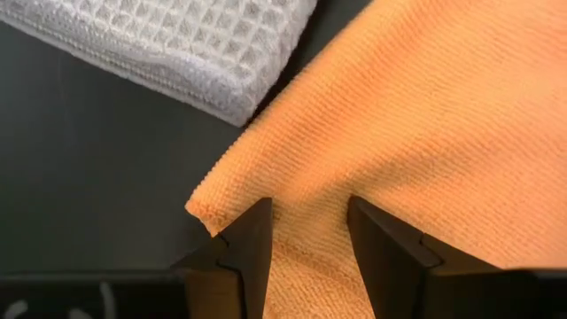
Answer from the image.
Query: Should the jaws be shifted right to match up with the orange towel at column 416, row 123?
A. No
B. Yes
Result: B.
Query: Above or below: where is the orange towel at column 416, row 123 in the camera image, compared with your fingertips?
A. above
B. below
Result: A.
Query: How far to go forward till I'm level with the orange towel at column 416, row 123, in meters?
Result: 0.008 m
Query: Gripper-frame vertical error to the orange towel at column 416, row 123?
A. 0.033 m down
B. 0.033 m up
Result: B.
